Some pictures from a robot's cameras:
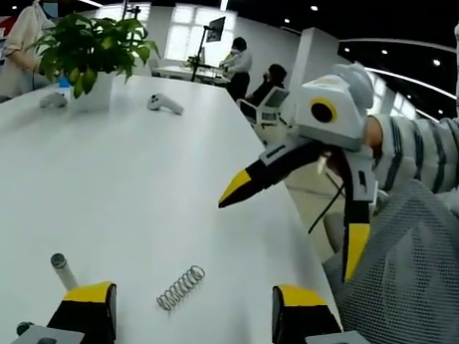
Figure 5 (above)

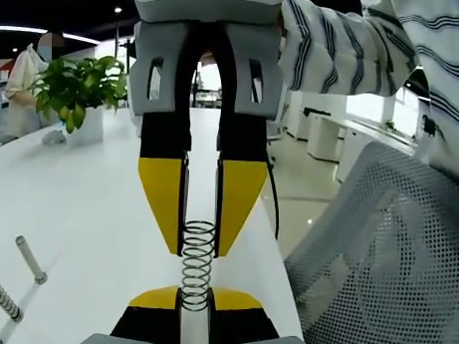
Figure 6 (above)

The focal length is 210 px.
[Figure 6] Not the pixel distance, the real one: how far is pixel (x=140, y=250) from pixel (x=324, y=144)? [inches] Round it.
145 inches.
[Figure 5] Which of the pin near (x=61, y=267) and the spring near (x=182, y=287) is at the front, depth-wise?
The pin.
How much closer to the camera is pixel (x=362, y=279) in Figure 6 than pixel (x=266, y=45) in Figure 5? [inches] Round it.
182 inches.
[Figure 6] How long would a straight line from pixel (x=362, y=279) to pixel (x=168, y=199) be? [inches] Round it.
8 inches.
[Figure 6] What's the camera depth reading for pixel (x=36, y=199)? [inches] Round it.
10 inches.
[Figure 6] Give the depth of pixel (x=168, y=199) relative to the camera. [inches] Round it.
4 inches.
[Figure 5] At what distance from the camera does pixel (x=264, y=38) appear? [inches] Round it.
185 inches.
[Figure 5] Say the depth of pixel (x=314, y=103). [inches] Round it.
7 inches.
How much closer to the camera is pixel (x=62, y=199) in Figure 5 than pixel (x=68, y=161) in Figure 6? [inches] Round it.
9 inches.
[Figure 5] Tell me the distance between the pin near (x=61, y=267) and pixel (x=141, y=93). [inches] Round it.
36 inches.
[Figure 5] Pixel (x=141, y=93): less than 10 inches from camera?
No.
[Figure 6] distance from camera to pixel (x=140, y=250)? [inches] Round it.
8 inches.
